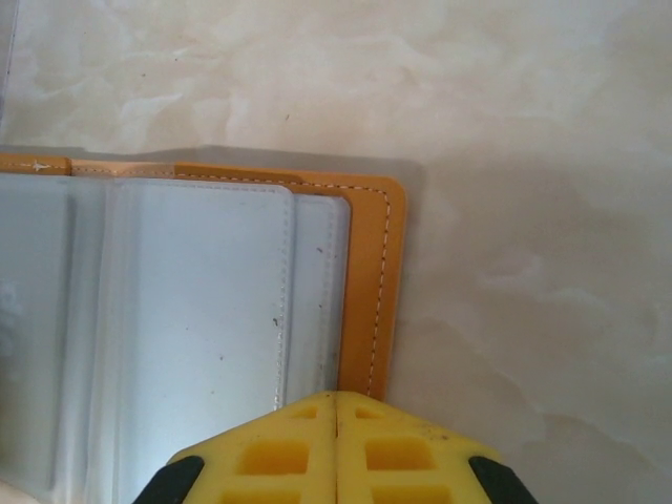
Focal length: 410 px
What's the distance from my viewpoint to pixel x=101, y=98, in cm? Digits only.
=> 12.3
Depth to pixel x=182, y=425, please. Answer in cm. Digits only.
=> 10.0
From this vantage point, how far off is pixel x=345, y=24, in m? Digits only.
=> 0.097
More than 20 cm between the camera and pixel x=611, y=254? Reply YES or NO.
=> NO
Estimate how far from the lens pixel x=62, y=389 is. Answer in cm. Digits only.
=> 11.6
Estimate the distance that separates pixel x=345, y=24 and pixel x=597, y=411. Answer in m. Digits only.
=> 0.099
